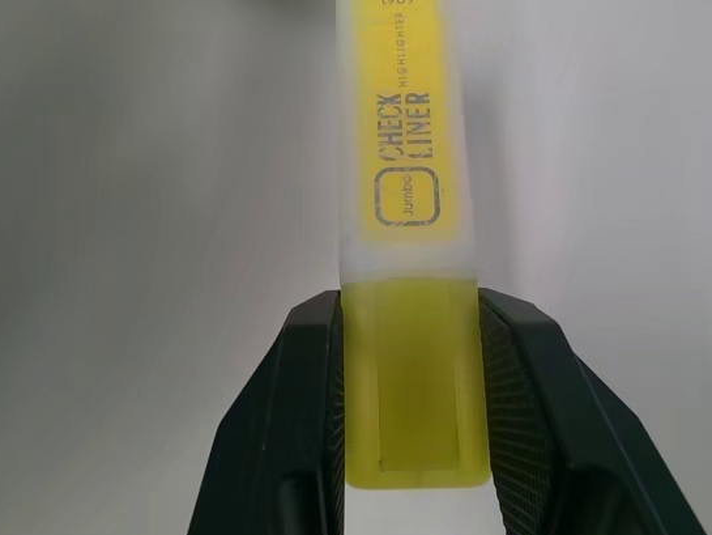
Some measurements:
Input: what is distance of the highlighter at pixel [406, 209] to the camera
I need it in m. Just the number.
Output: 0.091
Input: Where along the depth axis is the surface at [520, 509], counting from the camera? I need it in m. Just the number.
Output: 0.069
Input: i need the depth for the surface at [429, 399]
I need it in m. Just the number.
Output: 0.084
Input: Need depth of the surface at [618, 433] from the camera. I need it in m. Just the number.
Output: 0.061
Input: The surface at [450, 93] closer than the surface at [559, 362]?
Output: no
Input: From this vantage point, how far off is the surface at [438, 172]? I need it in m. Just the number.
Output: 0.094
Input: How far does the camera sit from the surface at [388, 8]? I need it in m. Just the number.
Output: 0.103
